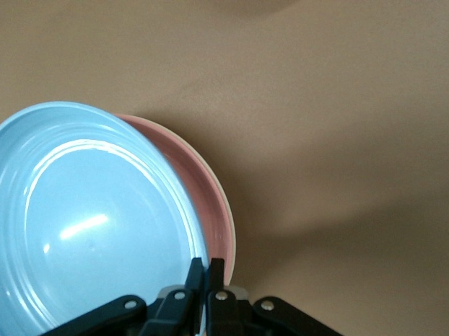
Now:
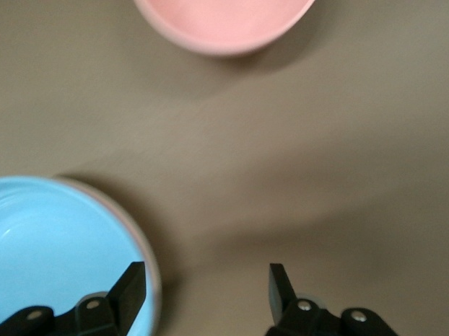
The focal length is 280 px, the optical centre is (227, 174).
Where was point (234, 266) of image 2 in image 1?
[310, 208]
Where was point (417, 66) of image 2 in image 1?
out of view
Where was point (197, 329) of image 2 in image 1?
[270, 281]
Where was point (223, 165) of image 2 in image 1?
[294, 92]
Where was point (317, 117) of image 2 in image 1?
[408, 22]
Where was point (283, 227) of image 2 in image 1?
[368, 159]
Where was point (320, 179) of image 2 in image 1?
[413, 98]
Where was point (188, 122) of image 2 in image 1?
[252, 47]
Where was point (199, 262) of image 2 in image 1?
[270, 205]
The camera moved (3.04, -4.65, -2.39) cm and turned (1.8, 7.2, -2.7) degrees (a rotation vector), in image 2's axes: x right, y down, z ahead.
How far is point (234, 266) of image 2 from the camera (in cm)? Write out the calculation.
In image 1: (310, 208)
Lens distortion: small
With the camera's turn undone = (310, 208) rotated by (-1.8, -7.2, 2.7) degrees = (271, 219)
Shift in y = 219 - 266 = -47 px
Pixels from centre = 219 - 174 = 45 px
Depth = (focal length * move down - pixels from centre * move ahead) / shift = (280 * (-4.65) - 45 * (-2.39)) / (-47) = (-1302 - (-107.55)) / (-47) = -1194.45 / (-47) = 25.4 cm
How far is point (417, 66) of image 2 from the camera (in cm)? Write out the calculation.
In image 1: out of view, so can't triangulate
Estimated depth ≈ 22.5 cm
